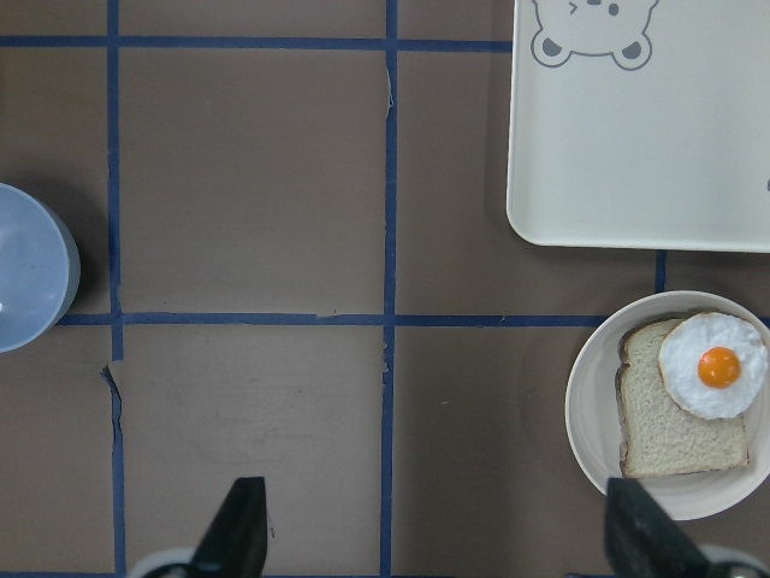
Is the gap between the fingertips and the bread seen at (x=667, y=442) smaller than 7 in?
No.
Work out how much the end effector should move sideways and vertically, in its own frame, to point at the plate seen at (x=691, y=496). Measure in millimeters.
Right by 251 mm, then down by 160 mm.
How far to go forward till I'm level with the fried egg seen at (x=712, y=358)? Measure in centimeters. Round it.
Approx. 31 cm.
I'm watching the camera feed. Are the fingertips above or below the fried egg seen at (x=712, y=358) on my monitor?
Below.
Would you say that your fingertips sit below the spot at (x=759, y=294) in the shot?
Yes.
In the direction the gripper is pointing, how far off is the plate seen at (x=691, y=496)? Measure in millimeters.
Approx. 315 mm.
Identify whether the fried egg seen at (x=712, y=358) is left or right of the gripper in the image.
Right.
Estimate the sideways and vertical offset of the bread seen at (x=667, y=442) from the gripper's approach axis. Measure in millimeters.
Right by 226 mm, then down by 109 mm.
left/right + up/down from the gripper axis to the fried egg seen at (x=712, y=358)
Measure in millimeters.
Right by 258 mm, then down by 34 mm.
